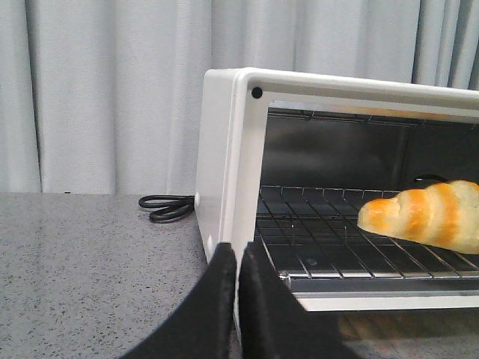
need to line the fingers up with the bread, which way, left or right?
Right
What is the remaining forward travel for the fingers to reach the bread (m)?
0.160 m
